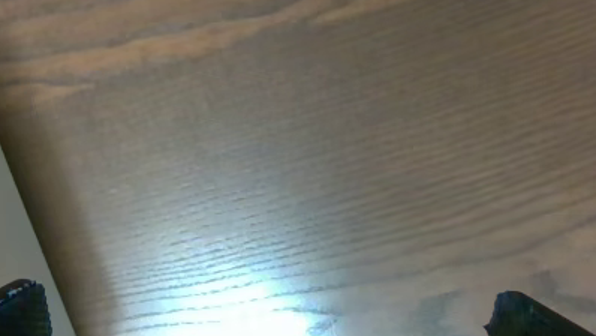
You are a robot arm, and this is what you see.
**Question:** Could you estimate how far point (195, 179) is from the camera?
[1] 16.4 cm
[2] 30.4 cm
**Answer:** [2]

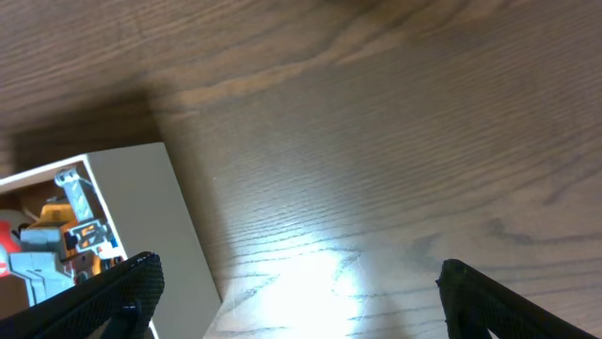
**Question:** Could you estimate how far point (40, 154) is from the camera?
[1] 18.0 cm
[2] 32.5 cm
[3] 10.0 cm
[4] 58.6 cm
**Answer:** [2]

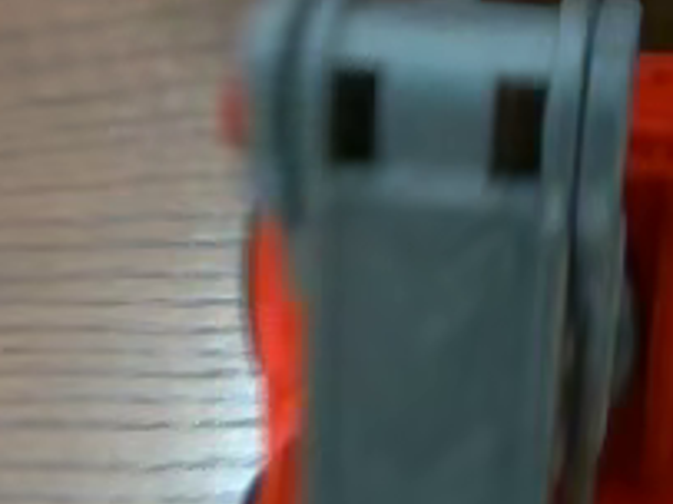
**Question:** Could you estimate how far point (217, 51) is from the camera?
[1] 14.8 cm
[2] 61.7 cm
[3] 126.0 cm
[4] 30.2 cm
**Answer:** [1]

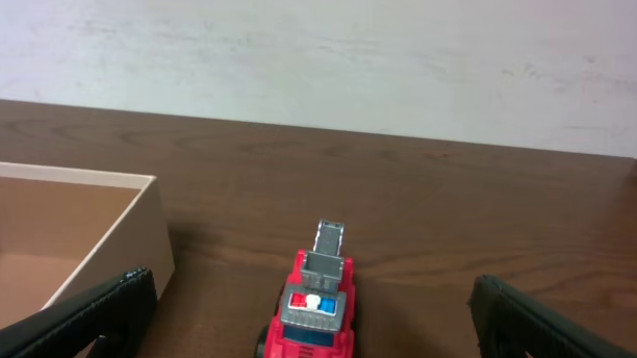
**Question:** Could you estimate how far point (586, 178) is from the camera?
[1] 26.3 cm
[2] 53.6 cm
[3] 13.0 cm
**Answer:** [2]

